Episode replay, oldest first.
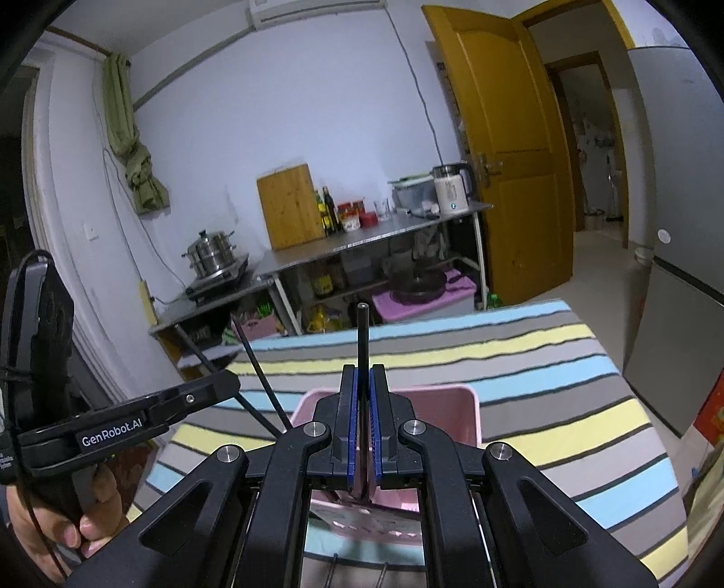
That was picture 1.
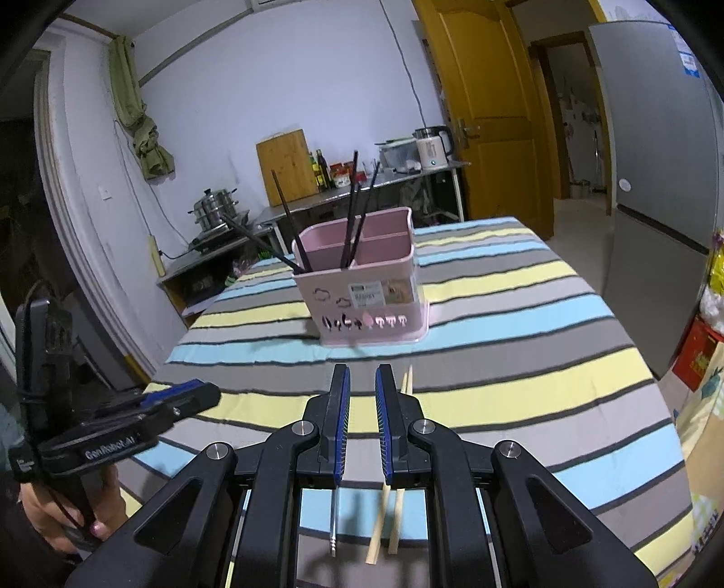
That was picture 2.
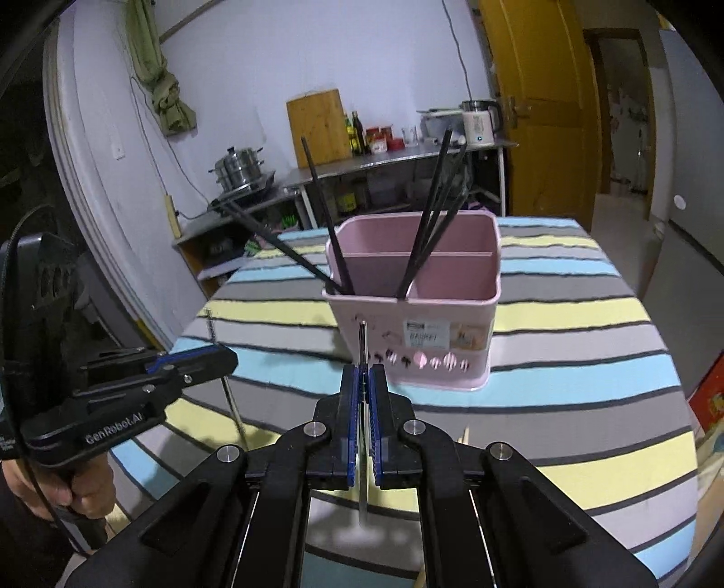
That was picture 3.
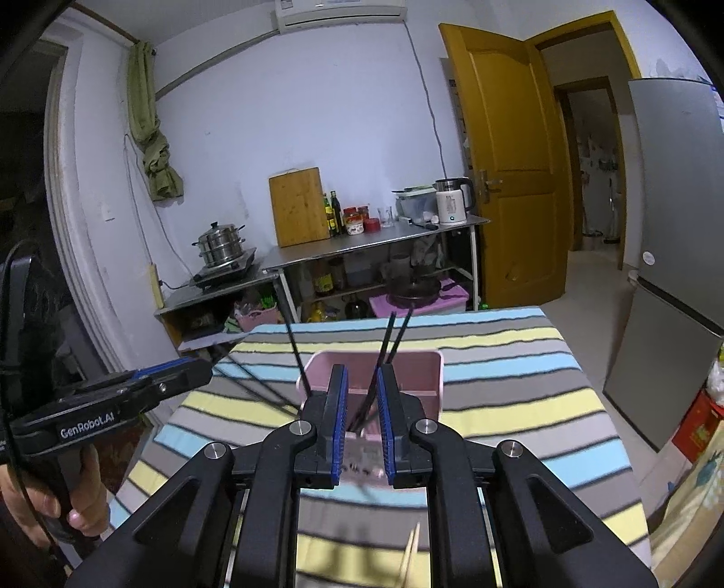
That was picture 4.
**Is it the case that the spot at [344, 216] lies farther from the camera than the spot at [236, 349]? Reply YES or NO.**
YES

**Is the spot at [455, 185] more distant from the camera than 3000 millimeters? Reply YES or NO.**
NO

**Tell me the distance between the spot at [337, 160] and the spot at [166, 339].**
About 1415 millimeters

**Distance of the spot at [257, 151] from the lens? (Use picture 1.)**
About 1332 millimeters

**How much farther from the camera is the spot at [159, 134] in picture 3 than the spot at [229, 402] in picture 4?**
603 millimeters

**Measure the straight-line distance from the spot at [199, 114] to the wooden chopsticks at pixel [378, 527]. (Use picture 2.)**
About 2032 millimeters

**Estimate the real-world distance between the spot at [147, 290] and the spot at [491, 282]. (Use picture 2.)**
About 1503 millimeters

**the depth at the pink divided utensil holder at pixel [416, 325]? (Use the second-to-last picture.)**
About 216 millimeters

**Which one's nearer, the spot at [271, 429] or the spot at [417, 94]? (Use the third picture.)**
The spot at [271, 429]

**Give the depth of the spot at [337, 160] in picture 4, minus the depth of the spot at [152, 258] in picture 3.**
462 millimeters

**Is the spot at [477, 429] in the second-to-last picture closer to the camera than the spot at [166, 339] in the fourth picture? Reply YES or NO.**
YES

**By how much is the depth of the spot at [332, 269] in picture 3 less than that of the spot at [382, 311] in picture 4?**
1227 millimeters

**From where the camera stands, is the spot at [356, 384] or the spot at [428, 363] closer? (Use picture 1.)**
The spot at [356, 384]

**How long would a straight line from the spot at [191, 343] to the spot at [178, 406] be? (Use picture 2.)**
About 393 millimeters

